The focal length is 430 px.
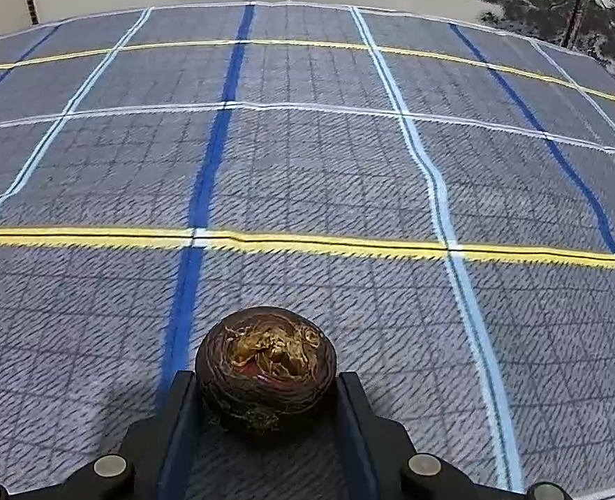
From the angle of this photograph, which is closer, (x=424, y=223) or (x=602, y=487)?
(x=602, y=487)

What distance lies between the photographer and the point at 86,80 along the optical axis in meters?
0.26

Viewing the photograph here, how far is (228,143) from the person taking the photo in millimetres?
208

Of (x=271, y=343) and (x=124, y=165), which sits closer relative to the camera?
(x=271, y=343)

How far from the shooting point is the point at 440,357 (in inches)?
5.40

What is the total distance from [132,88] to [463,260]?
22.4cm

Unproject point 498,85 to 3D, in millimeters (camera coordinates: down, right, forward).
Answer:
(-128, 150, 294)

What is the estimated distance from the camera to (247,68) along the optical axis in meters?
0.27

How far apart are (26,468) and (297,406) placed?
0.09m

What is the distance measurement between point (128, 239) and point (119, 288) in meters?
0.03

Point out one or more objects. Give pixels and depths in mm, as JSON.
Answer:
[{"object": "dark brown round fruit", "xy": [267, 370], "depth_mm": 104}, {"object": "plaid cloth", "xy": [59, 192], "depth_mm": 180}]

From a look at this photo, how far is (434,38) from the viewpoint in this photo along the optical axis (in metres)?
0.35

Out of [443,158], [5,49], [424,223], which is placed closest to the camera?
[424,223]

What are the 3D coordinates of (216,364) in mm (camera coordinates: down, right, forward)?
(29, -23, 105)

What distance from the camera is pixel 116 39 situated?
316 mm

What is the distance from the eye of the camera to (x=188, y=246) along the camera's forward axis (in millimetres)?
161

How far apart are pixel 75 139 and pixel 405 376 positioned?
0.21 meters

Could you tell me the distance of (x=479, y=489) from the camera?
0.07m
